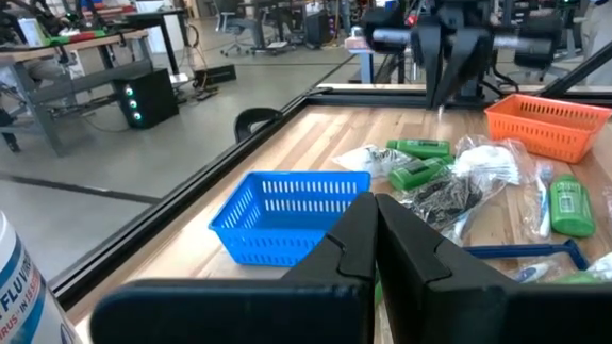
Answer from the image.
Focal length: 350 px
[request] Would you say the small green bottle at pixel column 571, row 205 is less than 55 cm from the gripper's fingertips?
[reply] yes
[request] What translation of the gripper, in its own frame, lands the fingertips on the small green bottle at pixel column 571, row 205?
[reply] right 23.7 cm, down 12.2 cm, forward 23.5 cm
